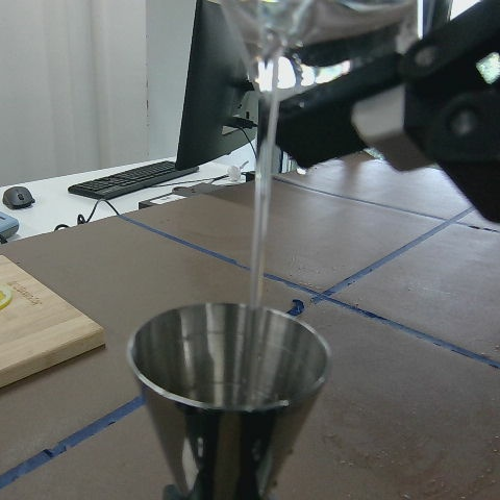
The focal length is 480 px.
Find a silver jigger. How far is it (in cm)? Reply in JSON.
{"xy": [230, 374], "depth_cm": 20.6}
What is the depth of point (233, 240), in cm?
72.4
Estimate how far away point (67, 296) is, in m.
0.55
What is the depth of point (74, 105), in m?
2.67
